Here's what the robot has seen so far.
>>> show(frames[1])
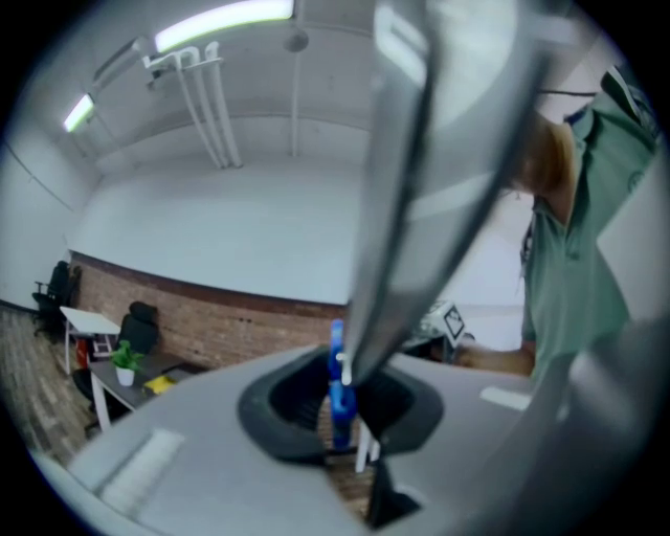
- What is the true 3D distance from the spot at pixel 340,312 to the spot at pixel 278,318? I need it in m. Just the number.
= 0.50
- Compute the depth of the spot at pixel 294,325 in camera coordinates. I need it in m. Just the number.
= 1.19
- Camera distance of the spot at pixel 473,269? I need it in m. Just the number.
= 1.51
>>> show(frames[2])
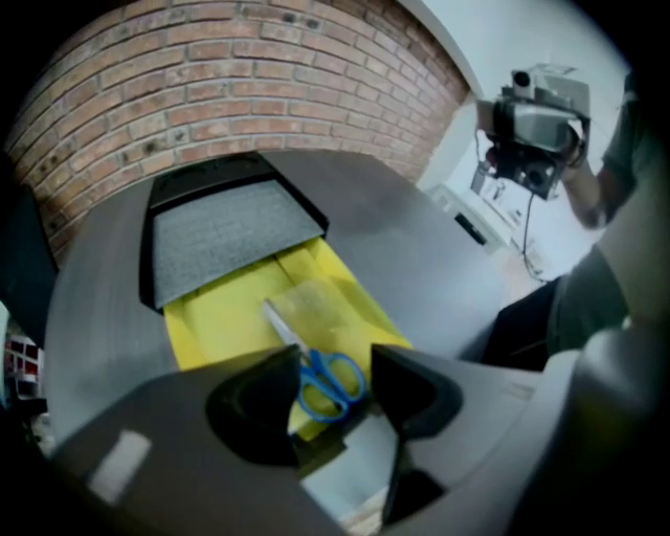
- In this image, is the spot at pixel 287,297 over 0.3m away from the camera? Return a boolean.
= false
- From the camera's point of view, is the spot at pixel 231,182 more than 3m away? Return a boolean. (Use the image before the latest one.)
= false
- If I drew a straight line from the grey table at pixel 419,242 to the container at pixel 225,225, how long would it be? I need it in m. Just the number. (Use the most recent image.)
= 0.36
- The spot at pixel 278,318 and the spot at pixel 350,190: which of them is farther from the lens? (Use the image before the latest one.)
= spot at pixel 350,190
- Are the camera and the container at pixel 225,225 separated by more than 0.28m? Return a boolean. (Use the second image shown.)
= false
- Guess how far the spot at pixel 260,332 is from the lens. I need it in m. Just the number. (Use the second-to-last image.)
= 1.12
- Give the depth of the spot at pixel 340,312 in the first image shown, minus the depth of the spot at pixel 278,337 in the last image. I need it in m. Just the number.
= 1.14
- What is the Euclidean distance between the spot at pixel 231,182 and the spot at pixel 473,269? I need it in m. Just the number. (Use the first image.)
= 2.84
